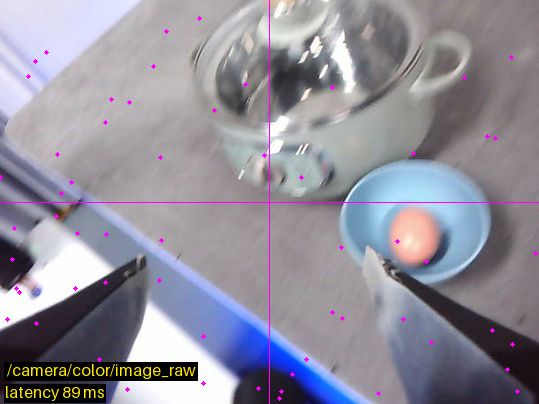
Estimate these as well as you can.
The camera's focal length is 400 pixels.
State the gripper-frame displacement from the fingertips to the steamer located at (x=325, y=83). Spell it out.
right by eight centimetres; up by one centimetre; forward by forty centimetres
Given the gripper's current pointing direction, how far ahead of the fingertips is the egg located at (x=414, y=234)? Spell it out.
twenty-one centimetres
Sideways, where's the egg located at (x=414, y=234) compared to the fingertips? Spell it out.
right by fourteen centimetres
